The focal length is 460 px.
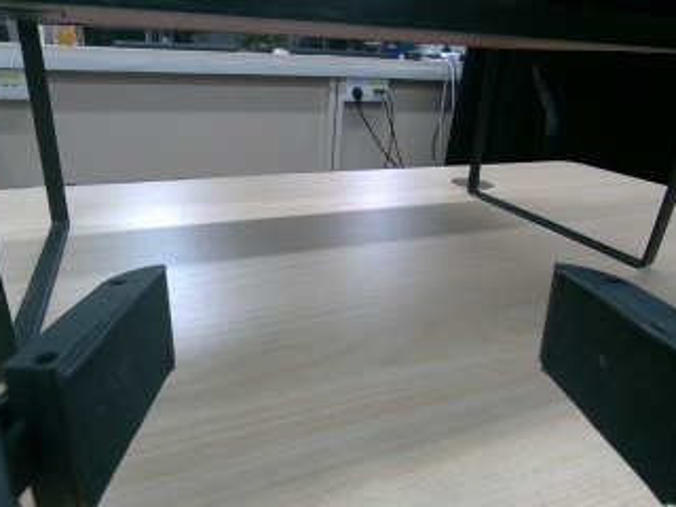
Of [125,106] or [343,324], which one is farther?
[125,106]

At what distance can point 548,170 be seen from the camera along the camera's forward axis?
53.8 cm

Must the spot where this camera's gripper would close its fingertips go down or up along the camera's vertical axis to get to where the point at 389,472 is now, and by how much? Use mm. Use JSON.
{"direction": "down", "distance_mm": 56}

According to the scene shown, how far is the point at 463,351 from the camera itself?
0.619 ft

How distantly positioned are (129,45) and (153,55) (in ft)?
1.040

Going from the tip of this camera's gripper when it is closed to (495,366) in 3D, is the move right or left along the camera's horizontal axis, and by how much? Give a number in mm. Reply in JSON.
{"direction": "right", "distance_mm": 55}

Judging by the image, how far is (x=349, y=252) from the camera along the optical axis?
276 mm

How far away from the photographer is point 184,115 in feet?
4.194

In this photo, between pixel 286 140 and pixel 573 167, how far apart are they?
99.5 centimetres

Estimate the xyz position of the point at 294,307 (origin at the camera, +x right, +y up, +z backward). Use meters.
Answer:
(-0.020, -0.025, -0.213)

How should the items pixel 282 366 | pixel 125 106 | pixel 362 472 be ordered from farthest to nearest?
pixel 125 106 → pixel 282 366 → pixel 362 472

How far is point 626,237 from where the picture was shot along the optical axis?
331mm

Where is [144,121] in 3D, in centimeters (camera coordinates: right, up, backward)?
(-53.7, 36.7, -124.5)

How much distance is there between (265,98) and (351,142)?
31.8 cm

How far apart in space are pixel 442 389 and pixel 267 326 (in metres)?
0.077

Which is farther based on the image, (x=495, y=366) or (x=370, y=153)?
(x=370, y=153)

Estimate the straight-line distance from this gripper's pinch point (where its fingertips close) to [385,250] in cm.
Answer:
17.0

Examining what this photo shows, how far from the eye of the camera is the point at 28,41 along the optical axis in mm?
246

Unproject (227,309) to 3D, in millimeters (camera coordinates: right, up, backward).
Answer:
(-51, -26, -208)

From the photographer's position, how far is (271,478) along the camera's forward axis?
0.127 meters

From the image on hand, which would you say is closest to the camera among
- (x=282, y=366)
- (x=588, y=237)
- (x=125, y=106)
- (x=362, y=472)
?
(x=362, y=472)

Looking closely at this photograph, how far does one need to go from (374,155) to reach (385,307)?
1385 millimetres

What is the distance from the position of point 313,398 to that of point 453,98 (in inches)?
60.56

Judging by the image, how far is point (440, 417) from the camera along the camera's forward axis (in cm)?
15.4

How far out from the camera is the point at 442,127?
1.572 meters

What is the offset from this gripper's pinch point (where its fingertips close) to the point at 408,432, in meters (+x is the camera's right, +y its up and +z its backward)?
(0.017, -0.050, -0.034)

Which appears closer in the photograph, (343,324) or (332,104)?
(343,324)
